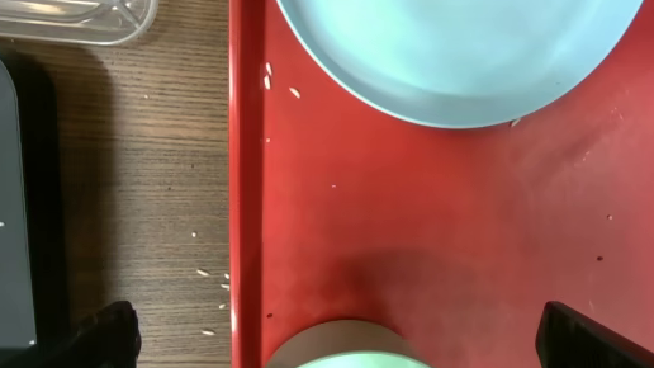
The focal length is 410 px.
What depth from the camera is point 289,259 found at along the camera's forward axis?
8.70 inches

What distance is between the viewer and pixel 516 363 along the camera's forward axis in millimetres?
254

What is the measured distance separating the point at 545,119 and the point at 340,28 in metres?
0.12

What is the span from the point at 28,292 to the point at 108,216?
0.06 metres

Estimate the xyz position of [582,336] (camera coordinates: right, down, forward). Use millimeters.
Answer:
(49, 29, 77)

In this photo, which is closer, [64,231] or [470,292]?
[64,231]

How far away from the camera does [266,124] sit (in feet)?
0.66

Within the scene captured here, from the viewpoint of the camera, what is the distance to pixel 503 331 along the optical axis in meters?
0.25

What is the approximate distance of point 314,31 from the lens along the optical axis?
0.18 metres

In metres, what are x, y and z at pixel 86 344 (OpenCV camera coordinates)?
(-0.045, 0.030, 0.079)

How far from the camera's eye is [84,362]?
0.255 ft

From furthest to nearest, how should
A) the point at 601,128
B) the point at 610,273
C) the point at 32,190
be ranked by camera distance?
the point at 610,273 > the point at 601,128 > the point at 32,190

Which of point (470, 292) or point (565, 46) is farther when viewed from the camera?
point (470, 292)

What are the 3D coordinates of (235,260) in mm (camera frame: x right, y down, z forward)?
(-45, 37, 204)

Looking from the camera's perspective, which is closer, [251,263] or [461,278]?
[251,263]

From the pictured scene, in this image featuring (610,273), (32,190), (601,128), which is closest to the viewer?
(32,190)

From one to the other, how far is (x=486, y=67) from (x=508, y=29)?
0.85 inches

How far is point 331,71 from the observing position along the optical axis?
0.18 m

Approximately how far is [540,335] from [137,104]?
0.19m

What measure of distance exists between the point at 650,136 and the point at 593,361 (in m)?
0.21

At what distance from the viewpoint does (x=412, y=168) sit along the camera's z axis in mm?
215

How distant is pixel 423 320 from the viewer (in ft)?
0.79

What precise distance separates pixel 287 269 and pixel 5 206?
0.14 meters
